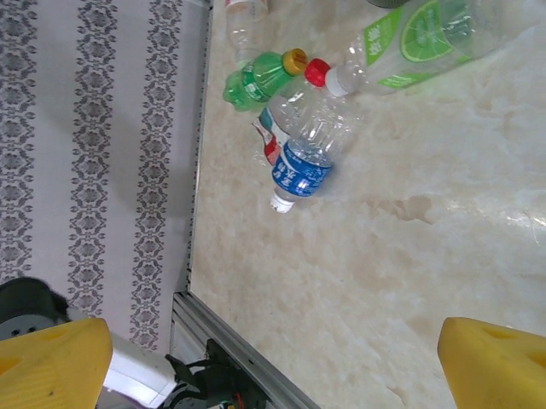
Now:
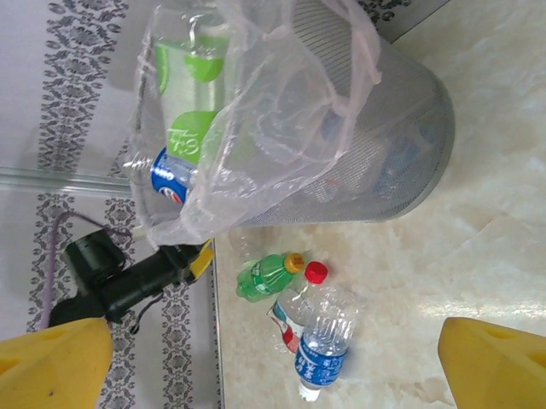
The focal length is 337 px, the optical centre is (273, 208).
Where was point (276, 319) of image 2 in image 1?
[261, 130]
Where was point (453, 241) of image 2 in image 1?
[509, 31]
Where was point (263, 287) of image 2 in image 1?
[253, 88]
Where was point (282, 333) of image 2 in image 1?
[265, 145]
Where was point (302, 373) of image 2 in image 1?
[279, 180]
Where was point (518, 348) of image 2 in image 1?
on the gripper
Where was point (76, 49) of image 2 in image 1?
out of view
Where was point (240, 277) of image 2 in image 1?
[230, 79]
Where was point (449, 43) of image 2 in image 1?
out of view
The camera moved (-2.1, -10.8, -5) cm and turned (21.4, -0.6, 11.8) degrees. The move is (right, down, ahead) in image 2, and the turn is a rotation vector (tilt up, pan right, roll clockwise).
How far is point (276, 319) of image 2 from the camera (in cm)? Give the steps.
Same point in image 1: (261, 130)
Lens distortion: small
With the camera's turn undone = (261, 130) rotated by (-21.4, 0.6, -11.8) degrees = (262, 260)
Shift in y = 260 - 319 = -59 px
Pixels from centre = 260 - 208 = 52 px
Depth = (focal length * move down - pixels from centre * move ahead) / shift = (337 * (-10.8) - 52 * (-5)) / (-59) = (-3639.6 - (-260)) / (-59) = -3379.6 / (-59) = 57.3 cm
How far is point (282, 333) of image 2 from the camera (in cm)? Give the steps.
Same point in image 1: (265, 145)
Lens distortion: small
With the camera's turn undone = (265, 145) rotated by (-21.4, 0.6, -11.8) degrees = (269, 274)
Shift in y = 274 - 333 = -59 px
Pixels from centre = 274 - 208 = 66 px
Depth = (focal length * move down - pixels from centre * move ahead) / shift = (337 * (-10.8) - 66 * (-5)) / (-59) = (-3639.6 - (-330)) / (-59) = -3309.6 / (-59) = 56.1 cm
